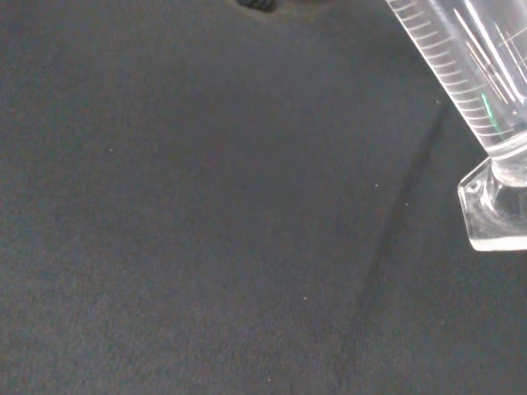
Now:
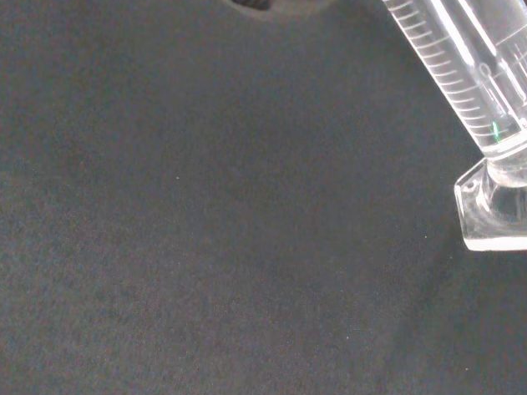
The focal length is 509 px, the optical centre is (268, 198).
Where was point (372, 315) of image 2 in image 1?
[328, 272]
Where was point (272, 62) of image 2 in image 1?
[197, 30]
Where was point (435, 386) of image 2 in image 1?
[408, 343]
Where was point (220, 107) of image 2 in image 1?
[148, 79]
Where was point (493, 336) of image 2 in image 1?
[465, 285]
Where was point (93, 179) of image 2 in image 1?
[28, 161]
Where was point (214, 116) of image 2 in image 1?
[143, 88]
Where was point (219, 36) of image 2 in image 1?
[141, 12]
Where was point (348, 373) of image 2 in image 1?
[310, 336]
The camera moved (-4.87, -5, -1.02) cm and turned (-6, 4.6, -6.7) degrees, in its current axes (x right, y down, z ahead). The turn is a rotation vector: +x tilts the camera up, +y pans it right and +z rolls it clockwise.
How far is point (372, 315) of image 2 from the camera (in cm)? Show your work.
In image 1: (328, 272)
Lens distortion: small
Corrected for the turn = (328, 272) rotated by (6, -4.6, 6.7) degrees = (281, 222)
Parallax in y = 222 - 315 = -93 px
Pixels from centre = 222 - 198 = 24 px
Depth = (focal length · move down - pixels from centre · move ahead) / parallax = (509 · (-5) - 24 · (-1.02)) / (-93) = (-2545 - (-24.48)) / (-93) = -2520.52 / (-93) = 27.1 cm
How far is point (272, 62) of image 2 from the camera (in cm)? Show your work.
In image 1: (197, 30)
Lens distortion: small
Corrected for the turn = (197, 30) rotated by (6, -4.6, 6.7) degrees = (175, -44)
Parallax in y = -44 - 62 = -106 px
Pixels from centre = -44 - 198 = -242 px
Depth = (focal length · move down - pixels from centre · move ahead) / parallax = (509 · (-5) - (-242) · (-1.02)) / (-106) = (-2545 - 246.84) / (-106) = -2791.84 / (-106) = 26.3 cm
